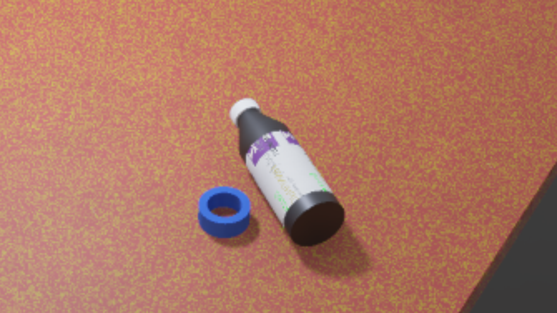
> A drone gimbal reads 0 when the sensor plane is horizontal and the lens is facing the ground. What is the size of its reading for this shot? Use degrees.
48
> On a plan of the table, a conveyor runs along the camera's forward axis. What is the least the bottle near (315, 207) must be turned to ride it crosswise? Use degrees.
65
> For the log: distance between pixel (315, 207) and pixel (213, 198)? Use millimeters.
105
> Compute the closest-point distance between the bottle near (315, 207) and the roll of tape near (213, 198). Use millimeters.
15
